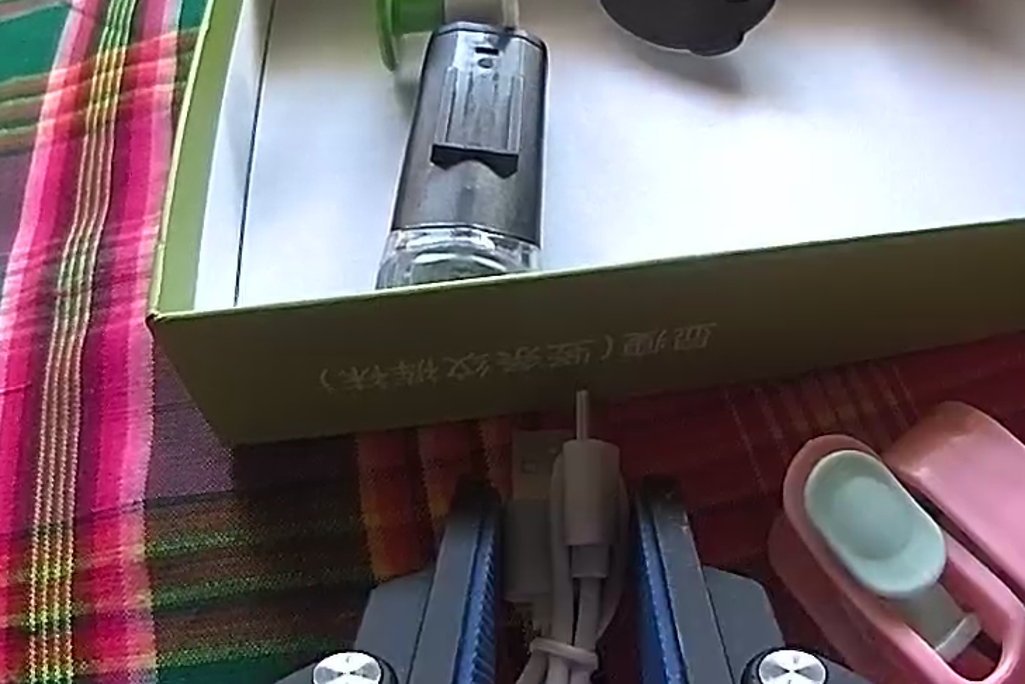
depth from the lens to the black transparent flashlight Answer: 13.8 centimeters.
